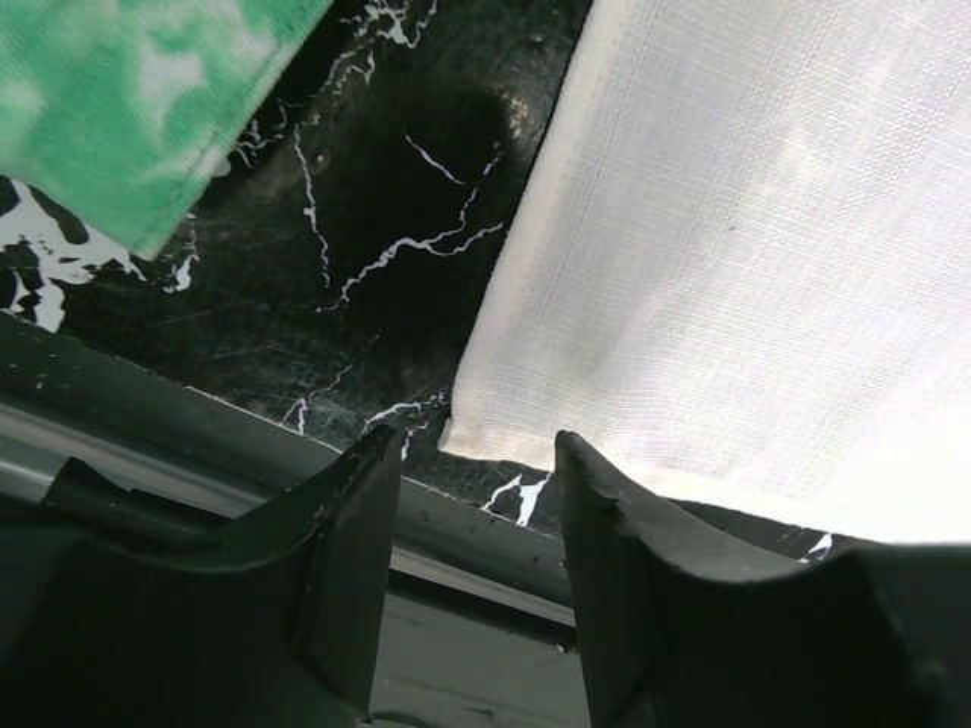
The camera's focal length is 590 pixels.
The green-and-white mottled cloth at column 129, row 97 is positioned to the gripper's left.
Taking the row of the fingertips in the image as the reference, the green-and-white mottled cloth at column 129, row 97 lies above it.
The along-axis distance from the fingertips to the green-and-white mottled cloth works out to 6 millimeters.
